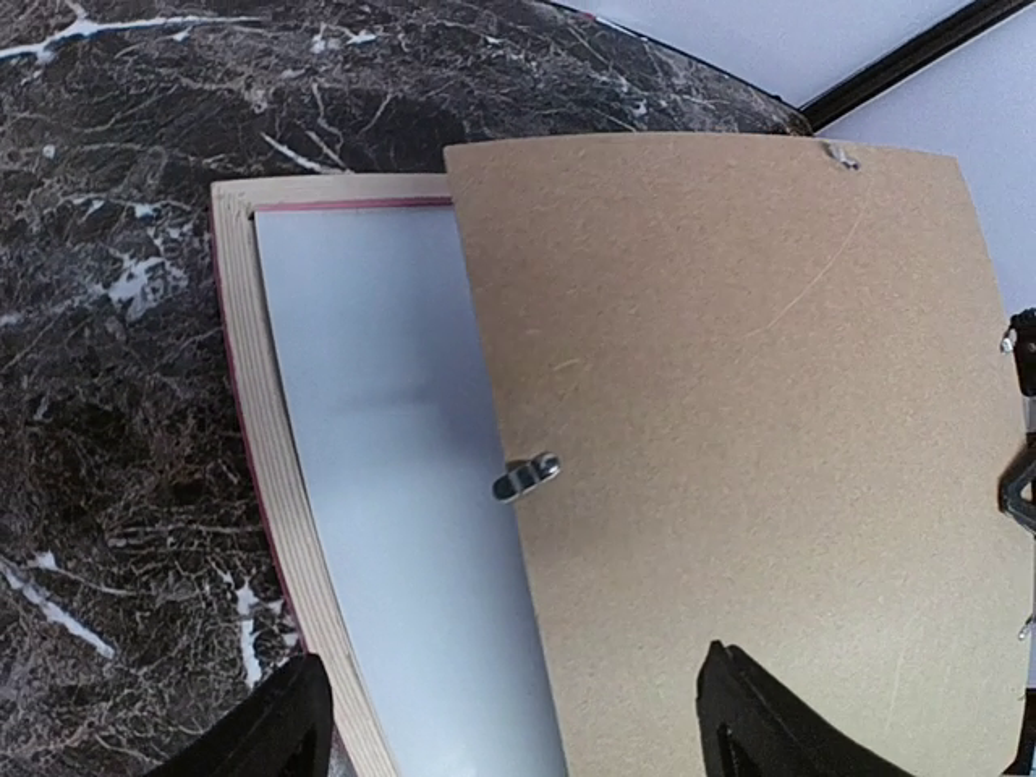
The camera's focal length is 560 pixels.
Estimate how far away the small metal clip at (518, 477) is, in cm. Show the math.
Real size: about 2.3 cm
Opposite edges: (494, 492), (556, 454)
Size in the image = sqrt((556 - 494)^2 + (492 - 454)^2) = 73 px
Distance = focal length * real size / size in the image = 560 * 2.3 / 73 = 17.6 cm
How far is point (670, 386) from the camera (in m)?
0.185
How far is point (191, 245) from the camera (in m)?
0.200
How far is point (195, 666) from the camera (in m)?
0.164
